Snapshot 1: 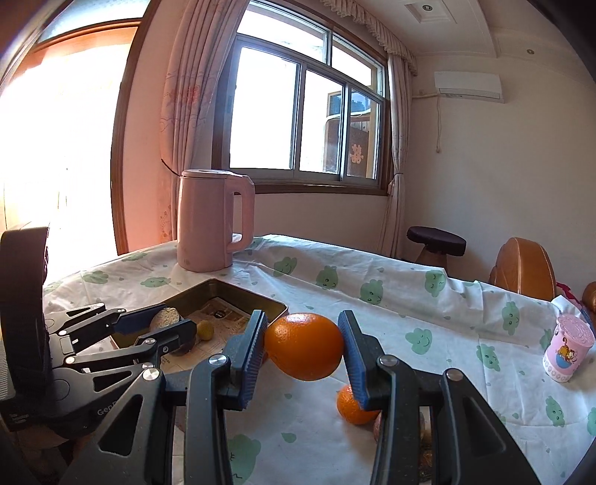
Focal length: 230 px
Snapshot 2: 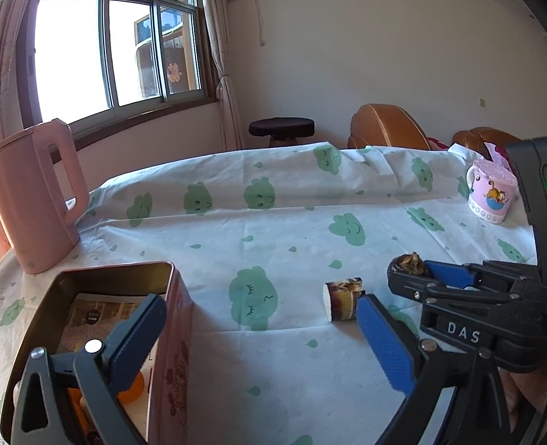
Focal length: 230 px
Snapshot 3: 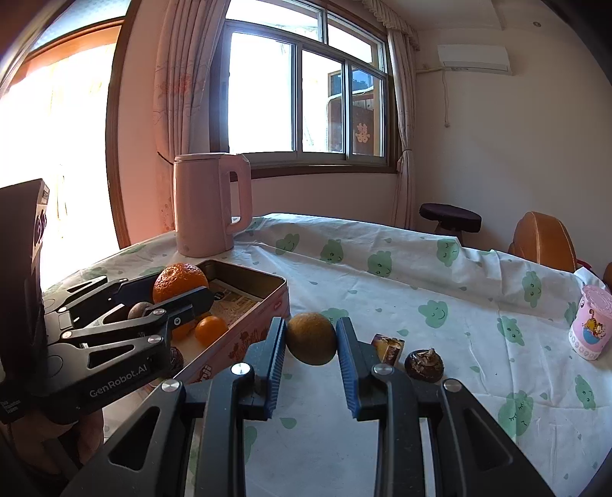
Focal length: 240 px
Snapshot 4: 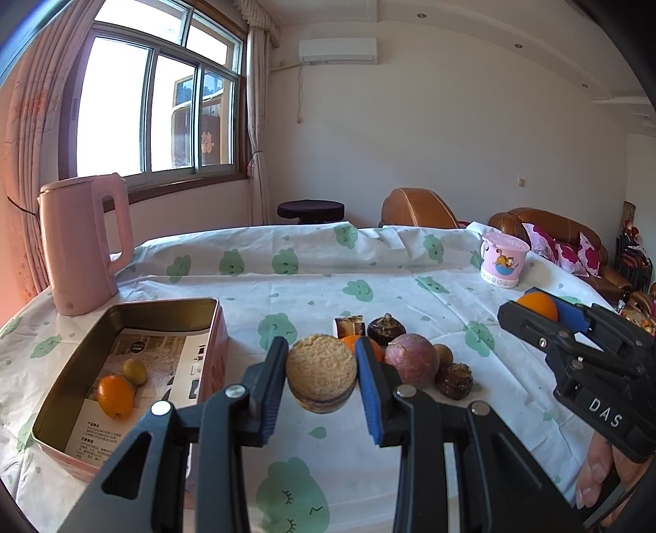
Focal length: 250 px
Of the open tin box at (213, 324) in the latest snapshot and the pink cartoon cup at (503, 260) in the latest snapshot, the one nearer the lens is the open tin box.
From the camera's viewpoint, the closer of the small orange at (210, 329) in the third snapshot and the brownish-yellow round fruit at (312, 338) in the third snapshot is the brownish-yellow round fruit.
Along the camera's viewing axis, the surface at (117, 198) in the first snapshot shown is 80.6 centimeters out.
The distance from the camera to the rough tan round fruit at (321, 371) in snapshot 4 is 10.4 centimeters.
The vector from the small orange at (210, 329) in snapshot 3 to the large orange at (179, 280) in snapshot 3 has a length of 9.9 centimeters.
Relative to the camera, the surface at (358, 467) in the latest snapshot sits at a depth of 13.3 centimeters.
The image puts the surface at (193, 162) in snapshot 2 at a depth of 34.9 centimeters.
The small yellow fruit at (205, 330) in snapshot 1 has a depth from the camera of 26.7 centimeters.
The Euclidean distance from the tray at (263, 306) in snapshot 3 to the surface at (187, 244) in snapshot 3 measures 30.9 centimeters.
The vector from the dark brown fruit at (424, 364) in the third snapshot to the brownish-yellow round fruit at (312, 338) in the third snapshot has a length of 14.3 centimeters.
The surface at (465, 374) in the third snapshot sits 18.1 centimeters from the camera.
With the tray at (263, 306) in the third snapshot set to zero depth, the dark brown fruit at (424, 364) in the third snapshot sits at -5.5 centimeters.
